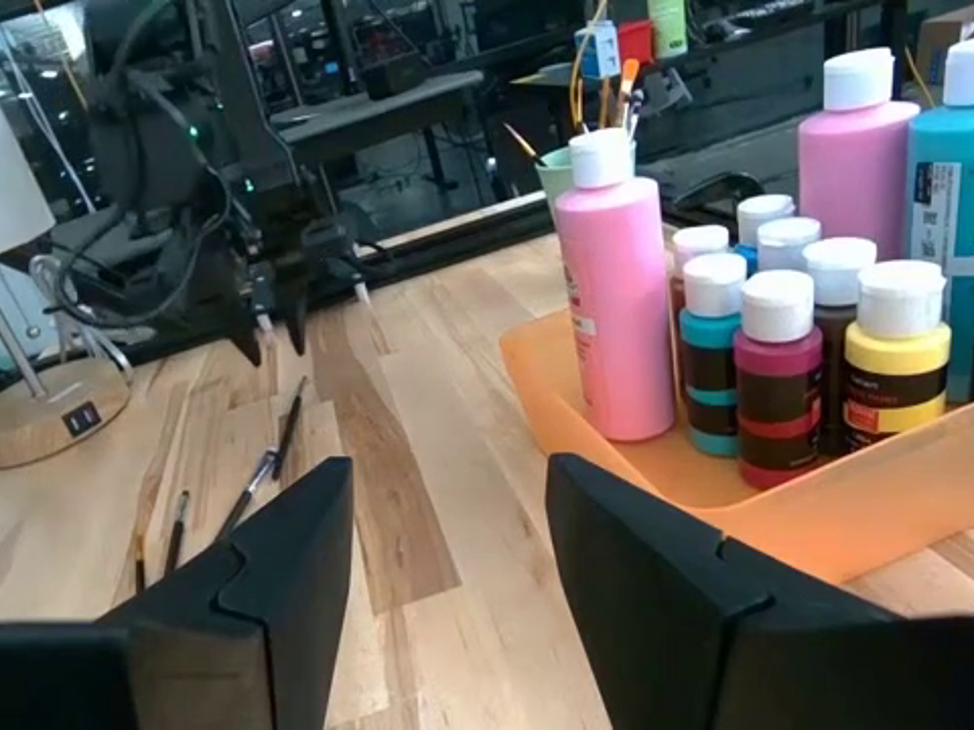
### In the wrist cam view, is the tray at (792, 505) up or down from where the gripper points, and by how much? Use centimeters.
down 6.6 cm

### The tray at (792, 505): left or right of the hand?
right

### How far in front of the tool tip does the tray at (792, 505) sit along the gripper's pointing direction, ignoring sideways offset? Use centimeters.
9.4 cm

